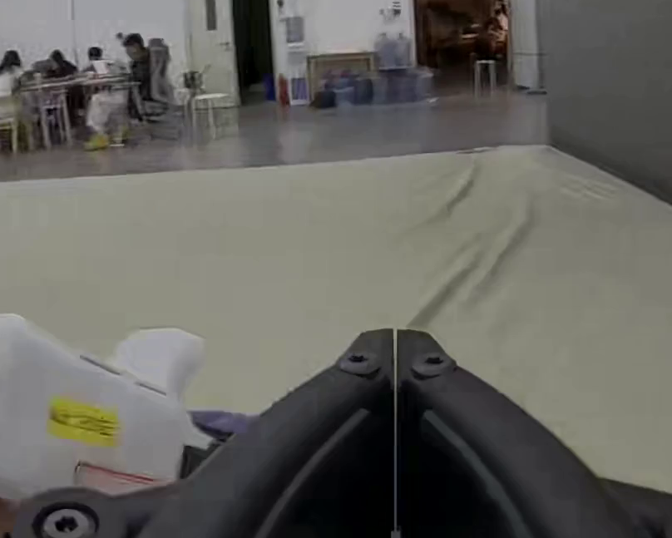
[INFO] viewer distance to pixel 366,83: 19.9ft
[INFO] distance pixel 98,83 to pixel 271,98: 9.9ft
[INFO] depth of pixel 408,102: 20.0ft
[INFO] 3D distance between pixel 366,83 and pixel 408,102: 2.1ft
